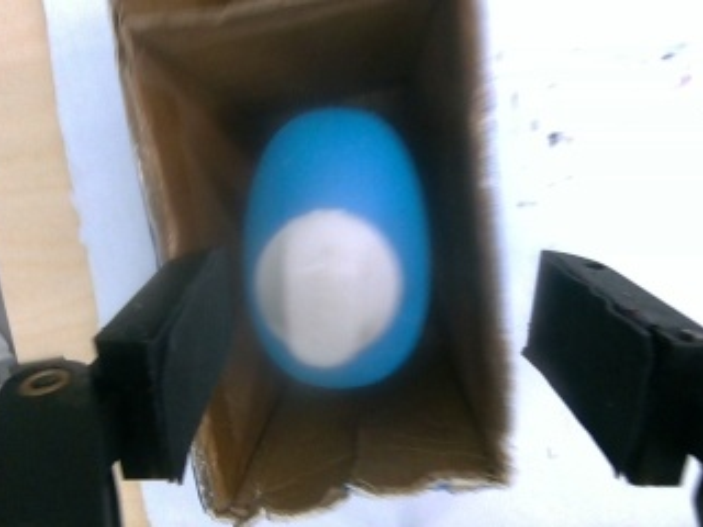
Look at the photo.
What's the camera-distance offset of the point at (x=154, y=503) beyond the point at (x=148, y=394)? Round it. approx. 26 centimetres
Work out how far the point at (x=633, y=405) is from the point at (x=686, y=308). Round it. approx. 27 centimetres
How far away does the point at (x=686, y=308) sit from the point where this was shot? Round it. approx. 29 centimetres
Please tell me whether the point at (x=458, y=477) or the point at (x=633, y=405) is farther from the camera. the point at (x=458, y=477)
The point at (x=192, y=205) and the point at (x=458, y=477): distance? Round it. approx. 12 centimetres
What's the camera depth reading for the point at (x=192, y=205)? Round it. approx. 16 centimetres
Depth reading at the point at (x=159, y=220)? Round it. approx. 14 centimetres
